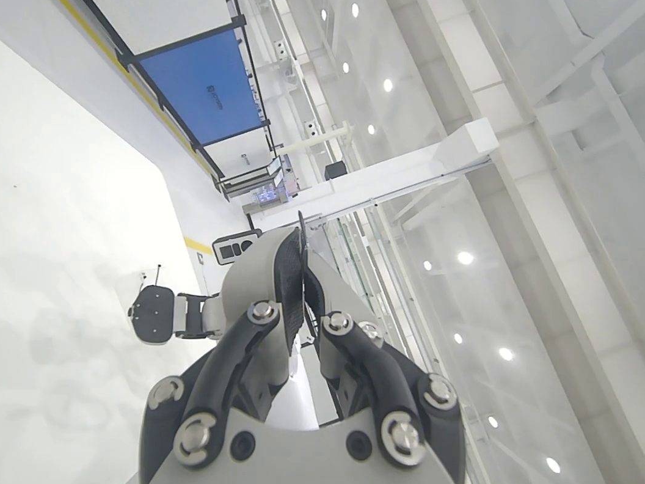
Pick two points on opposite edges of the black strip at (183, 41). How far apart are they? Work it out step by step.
Real size ≈ 87.3 cm
Opposite edges: (131, 61), (245, 19)
Size in pixels = √((245 − 131)² + (61 − 19)²) = 121 px
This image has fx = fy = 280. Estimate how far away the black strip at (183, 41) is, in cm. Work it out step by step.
Depth = focal length × real size / size in pixels = 280 × 87.3 / 121 = 202.0 cm
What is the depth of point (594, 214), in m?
2.404
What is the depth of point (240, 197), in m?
4.142
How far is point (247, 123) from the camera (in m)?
2.847
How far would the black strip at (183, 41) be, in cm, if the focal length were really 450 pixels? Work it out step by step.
Depth = focal length × real size / size in pixels = 450 × 87.3 / 121 = 324.7 cm
